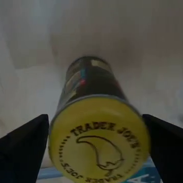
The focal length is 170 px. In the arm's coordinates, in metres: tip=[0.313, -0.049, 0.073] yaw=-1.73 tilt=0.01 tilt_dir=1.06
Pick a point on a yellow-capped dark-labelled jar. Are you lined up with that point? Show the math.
Yellow-capped dark-labelled jar: pixel (95, 127)
Where the gripper would land: (95, 119)
Offset right in the picture ≈ -0.003 m
Offset up in the picture ≈ 0.016 m, after correcting for the viewing angle (in raw pixels, the point is below the landing spot)
Picture right, in the arm's axes = (cos(yaw), sin(yaw)) = (cos(-1.73), sin(-1.73)) = (-0.159, -0.987)
Picture up, in the arm's axes = (-sin(yaw), cos(yaw)) = (0.987, -0.159)
Move = offset right × picture right + offset up × picture up = -0.003 × (-0.159, -0.987) + 0.016 × (0.987, -0.159) = (0.016, 0.000) m
Goal = tip + move = (0.313, -0.049) + (0.016, 0.000) = (0.329, -0.049) m
Length of the move = √(0.016² + 0.000²) = 0.016 m
Lined up (within 0.02 m)? 0.016 < 0.02, so yes
